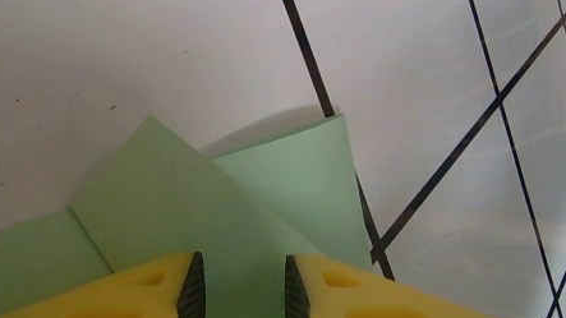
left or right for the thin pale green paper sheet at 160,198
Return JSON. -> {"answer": "left"}
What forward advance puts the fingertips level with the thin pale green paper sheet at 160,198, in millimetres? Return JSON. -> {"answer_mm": 7}
